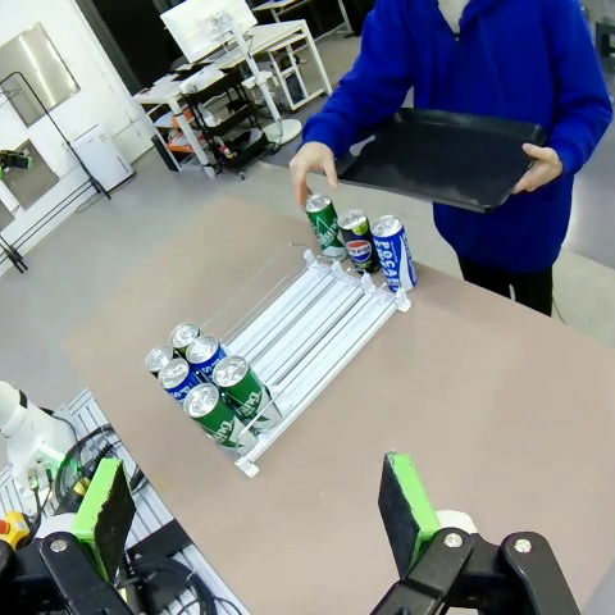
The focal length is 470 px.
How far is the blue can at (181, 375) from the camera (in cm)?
66.4
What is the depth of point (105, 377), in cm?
94.8
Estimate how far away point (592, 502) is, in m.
0.435
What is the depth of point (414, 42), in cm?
71.0
